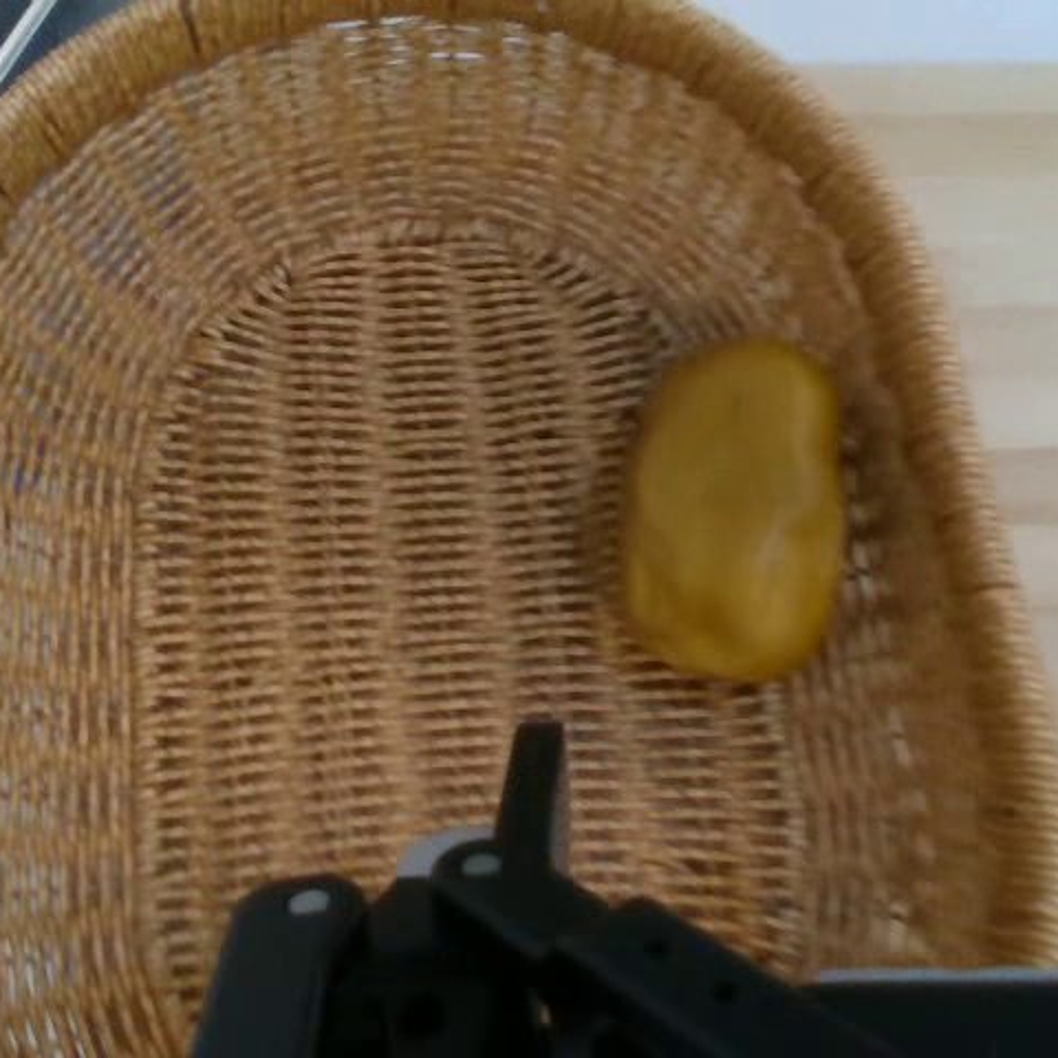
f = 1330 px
the potato len (millimetres)	88
the potato physical width (millimetres)	54
the basket depth value (millimetres)	361
